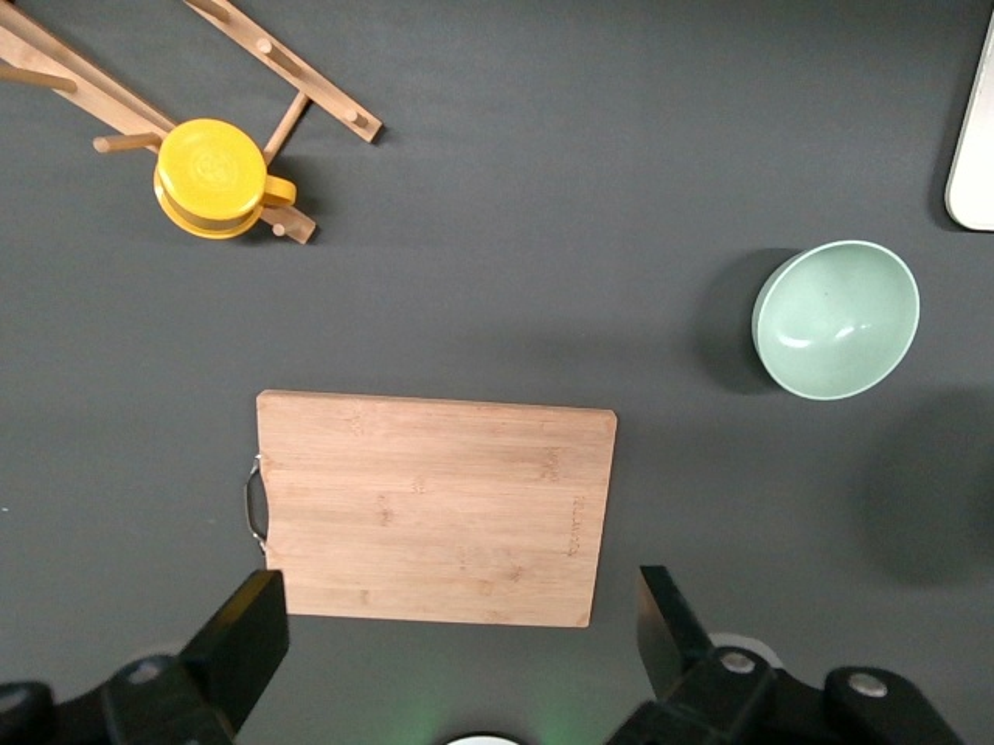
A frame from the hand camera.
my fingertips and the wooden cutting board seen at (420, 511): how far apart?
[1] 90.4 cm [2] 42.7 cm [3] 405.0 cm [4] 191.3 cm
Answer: 2
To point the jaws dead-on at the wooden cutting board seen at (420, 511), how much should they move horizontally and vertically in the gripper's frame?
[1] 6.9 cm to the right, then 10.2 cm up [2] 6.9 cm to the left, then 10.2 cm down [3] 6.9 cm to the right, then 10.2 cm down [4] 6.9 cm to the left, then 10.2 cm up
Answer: 2
